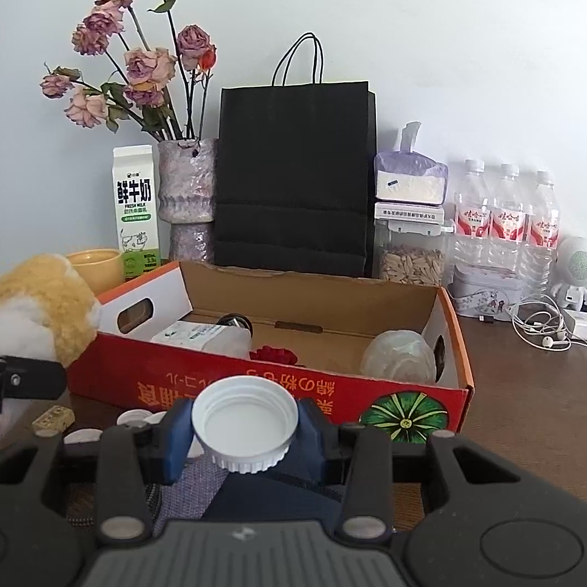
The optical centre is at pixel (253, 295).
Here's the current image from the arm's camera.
Prompt: What are the camera-frame x, y, z coordinates of the plush toy, in centimeters? The axes are x right, y down, z forward.
Response: (-9.9, 0.2, 18.1)

Prompt: pos of the pale wrapped ball relative to cam, x right, y down, z forward, in centimeters
Response: (12.0, 3.6, 30.5)

Prompt: so where's the white bottle relative to the camera? x, y, z please, in centimeters, axes x right, y down, z forward.
Response: (-3.5, 2.4, 36.5)

